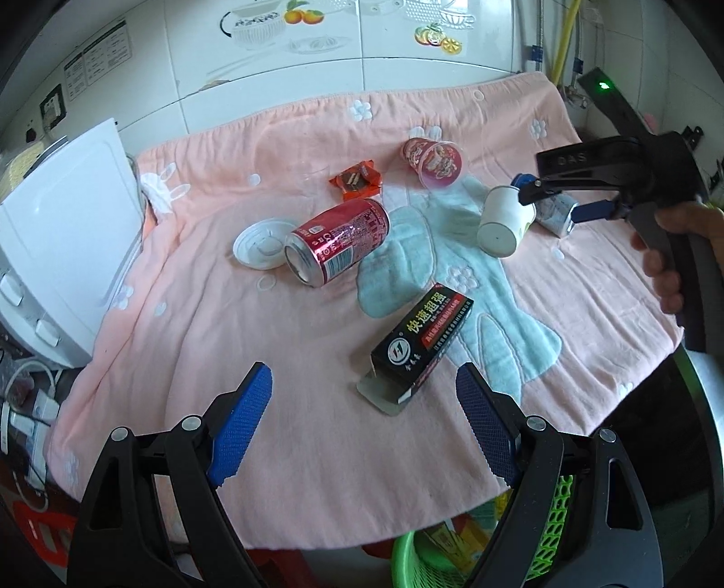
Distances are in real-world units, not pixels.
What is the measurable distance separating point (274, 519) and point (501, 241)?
1.150ft

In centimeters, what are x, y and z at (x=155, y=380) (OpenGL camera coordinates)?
(-21.6, -9.1, -21.8)

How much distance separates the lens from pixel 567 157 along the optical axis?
13.4 cm

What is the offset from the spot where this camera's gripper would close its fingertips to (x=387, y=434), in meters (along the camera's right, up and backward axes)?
(0.017, -0.072, -0.059)

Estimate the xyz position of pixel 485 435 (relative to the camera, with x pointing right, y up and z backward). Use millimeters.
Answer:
(42, -50, -81)

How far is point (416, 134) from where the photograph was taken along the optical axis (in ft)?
1.47

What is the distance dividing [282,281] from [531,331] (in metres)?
0.27

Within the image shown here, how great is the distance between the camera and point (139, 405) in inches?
7.72

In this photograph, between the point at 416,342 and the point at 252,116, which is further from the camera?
the point at 252,116

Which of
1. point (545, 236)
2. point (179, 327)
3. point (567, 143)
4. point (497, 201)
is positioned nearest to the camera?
point (179, 327)

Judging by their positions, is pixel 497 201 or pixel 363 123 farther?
pixel 363 123

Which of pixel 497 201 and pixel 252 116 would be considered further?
pixel 252 116

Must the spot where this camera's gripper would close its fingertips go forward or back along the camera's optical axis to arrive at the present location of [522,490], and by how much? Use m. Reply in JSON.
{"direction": "back", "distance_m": 0.085}

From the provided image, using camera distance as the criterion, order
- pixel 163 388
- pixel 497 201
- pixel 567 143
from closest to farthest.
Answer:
1. pixel 163 388
2. pixel 497 201
3. pixel 567 143

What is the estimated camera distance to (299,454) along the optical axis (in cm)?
17.9

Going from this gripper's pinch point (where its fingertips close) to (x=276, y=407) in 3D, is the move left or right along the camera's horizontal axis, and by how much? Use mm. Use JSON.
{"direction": "left", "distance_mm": 72}

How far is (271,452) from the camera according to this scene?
0.590 feet

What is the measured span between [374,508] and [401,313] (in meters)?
0.18

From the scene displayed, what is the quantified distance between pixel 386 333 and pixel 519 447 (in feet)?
0.63

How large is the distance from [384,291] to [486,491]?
8.40 inches

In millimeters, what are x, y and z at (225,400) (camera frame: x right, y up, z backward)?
(-50, -39, -86)

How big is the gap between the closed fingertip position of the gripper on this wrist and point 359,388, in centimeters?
9.6

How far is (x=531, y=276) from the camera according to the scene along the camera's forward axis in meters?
0.29

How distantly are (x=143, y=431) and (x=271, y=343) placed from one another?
0.17 metres

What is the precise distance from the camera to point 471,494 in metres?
0.15

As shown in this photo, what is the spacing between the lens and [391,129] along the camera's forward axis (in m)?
0.43

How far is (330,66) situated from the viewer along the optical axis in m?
0.35
